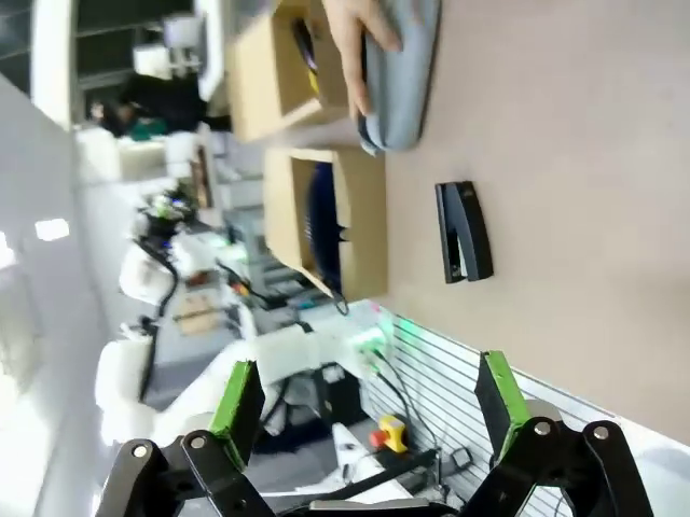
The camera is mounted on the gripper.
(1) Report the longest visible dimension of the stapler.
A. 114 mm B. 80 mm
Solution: A. 114 mm
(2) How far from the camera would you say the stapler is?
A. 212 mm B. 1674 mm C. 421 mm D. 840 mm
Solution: C. 421 mm
